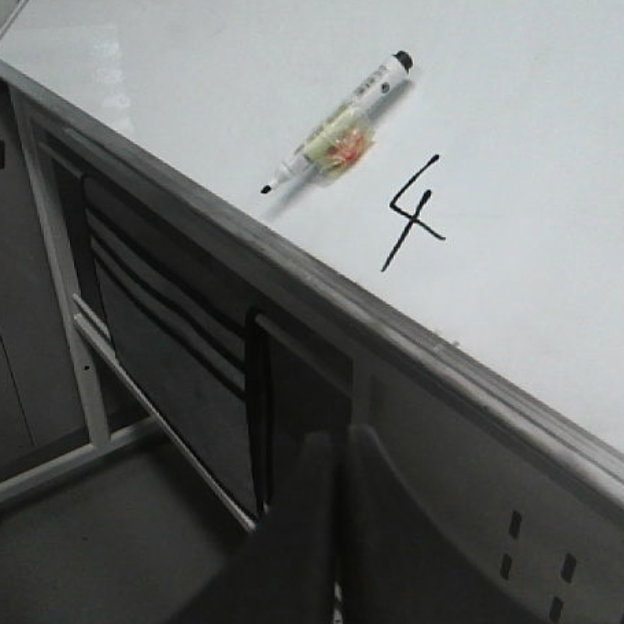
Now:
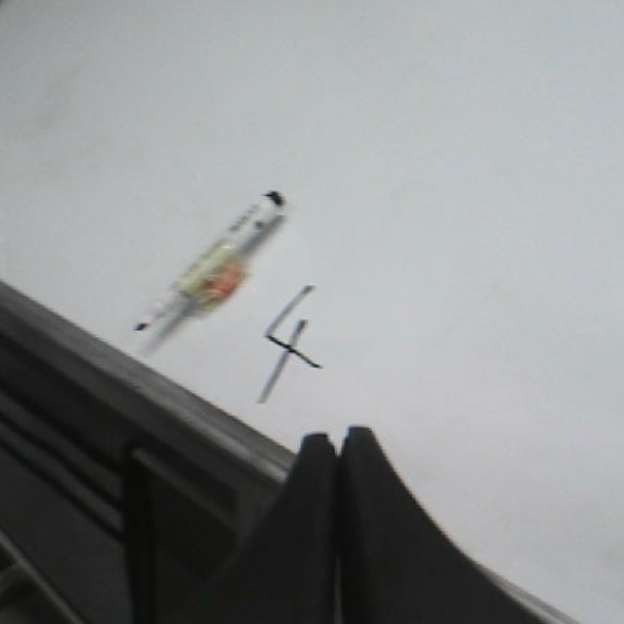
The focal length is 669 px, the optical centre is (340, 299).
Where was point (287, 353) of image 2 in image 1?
[410, 223]
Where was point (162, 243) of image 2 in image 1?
[287, 108]
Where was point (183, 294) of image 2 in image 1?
[307, 158]
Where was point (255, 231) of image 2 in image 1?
[382, 94]
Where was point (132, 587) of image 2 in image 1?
[251, 441]
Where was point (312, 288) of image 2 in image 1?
[439, 158]
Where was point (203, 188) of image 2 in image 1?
[330, 49]
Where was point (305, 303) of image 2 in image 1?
[431, 173]
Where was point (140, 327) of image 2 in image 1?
[265, 190]
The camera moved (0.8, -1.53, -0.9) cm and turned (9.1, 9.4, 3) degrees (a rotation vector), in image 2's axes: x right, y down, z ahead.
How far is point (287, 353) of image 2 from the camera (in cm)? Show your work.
Same point in image 1: (410, 223)
Lens distortion: small
With the camera's turn undone = (410, 223) rotated by (-9.1, -9.4, -3) degrees = (298, 329)
Shift in y = 329 − 353 = -24 px
Pixels from centre = 329 − 299 = 30 px
Depth = (focal length × move down − pixels from centre × move ahead) / shift = (669 × (-1.53) − 30 × (-0.9)) / (-24) = (-1023.57 − (-27)) / (-24) = -996.57 / (-24) = 41.5 cm
